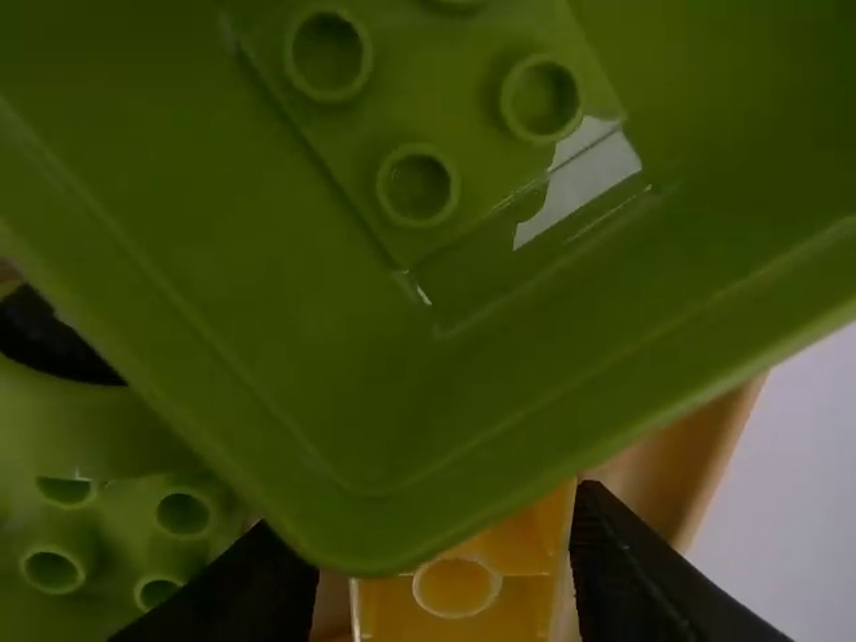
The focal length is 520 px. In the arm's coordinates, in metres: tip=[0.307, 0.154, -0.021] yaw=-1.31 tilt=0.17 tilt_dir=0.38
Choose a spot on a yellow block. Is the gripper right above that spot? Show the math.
Yellow block: at (455, 589)
Where the gripper would land: (442, 515)
Offset right in the picture ≈ 0.003 m
Offset up in the picture ≈ -0.002 m
Picture right, in the arm's axes = (cos(yaw), sin(yaw)) = (cos(-1.31), sin(-1.31)) = (0.258, -0.966)
Picture up, in the arm's axes = (-sin(yaw), cos(yaw)) = (0.966, 0.258)
Move = offset right × picture right + offset up × picture up = 0.003 × (0.258, -0.966) + (-0.002) × (0.966, 0.258) = (-0.001, -0.003) m
Target = tip + move = (0.307, 0.154) + (-0.001, -0.003) = (0.306, 0.151) m
Length of the move = √((-0.001)² + (-0.003)²) = 0.003 m
Lined up (within 0.02 m)? 0.003 < 0.02, so yes
